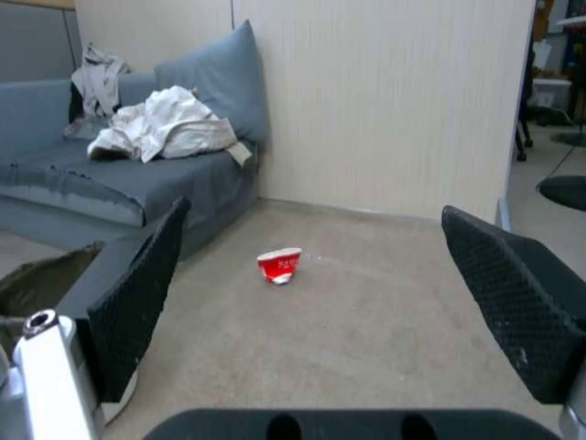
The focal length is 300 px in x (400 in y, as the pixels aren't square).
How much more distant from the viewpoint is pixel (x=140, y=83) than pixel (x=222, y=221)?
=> 0.26 m
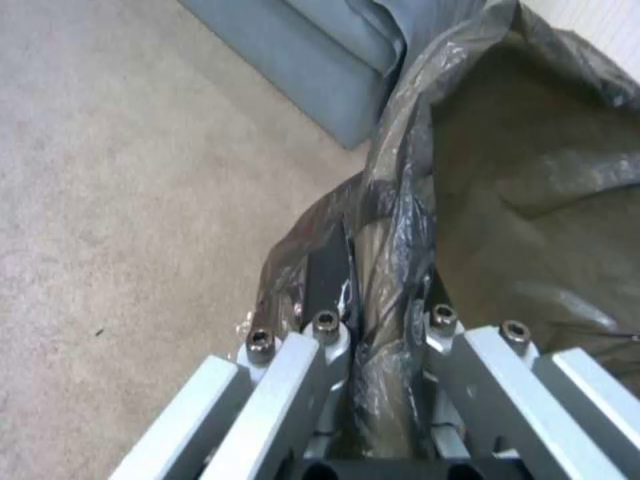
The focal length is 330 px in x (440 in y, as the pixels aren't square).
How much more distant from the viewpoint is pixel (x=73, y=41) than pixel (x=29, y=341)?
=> 0.29 m
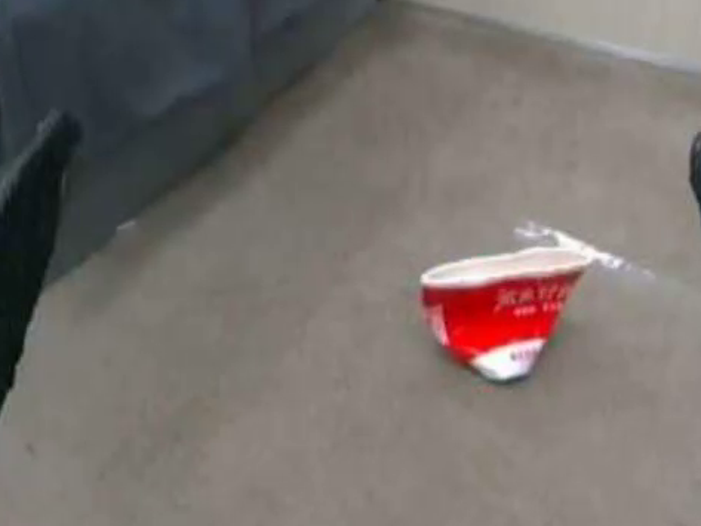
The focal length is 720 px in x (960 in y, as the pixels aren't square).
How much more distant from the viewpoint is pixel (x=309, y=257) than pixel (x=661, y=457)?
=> 0.19 m
